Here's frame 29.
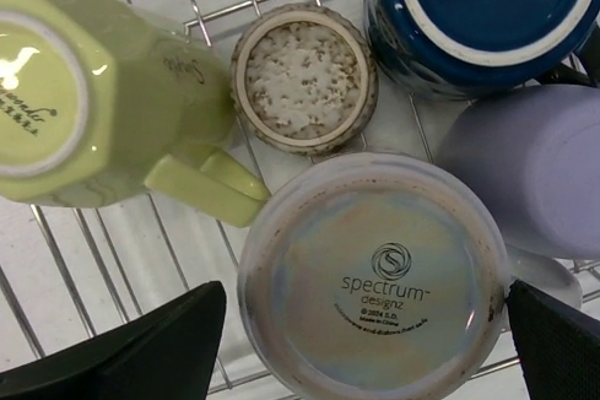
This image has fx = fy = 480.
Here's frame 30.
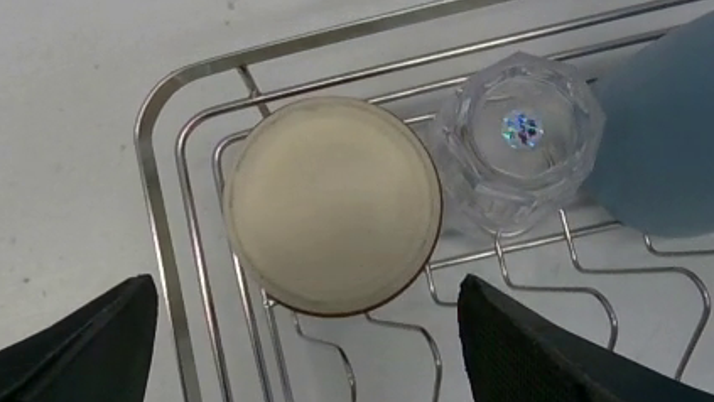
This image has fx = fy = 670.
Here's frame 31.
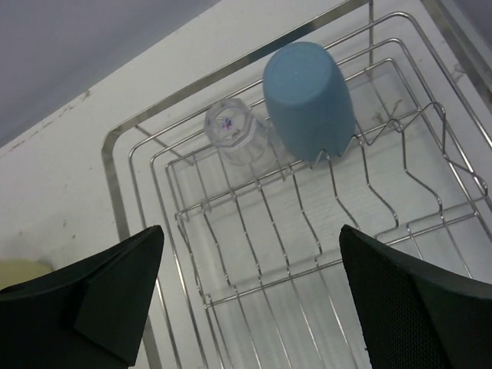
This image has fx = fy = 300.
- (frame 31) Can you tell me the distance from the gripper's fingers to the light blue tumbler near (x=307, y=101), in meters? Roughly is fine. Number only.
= 0.11
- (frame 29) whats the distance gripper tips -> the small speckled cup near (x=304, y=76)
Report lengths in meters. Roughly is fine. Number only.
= 0.10
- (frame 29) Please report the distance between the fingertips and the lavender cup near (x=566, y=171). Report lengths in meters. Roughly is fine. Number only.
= 0.07
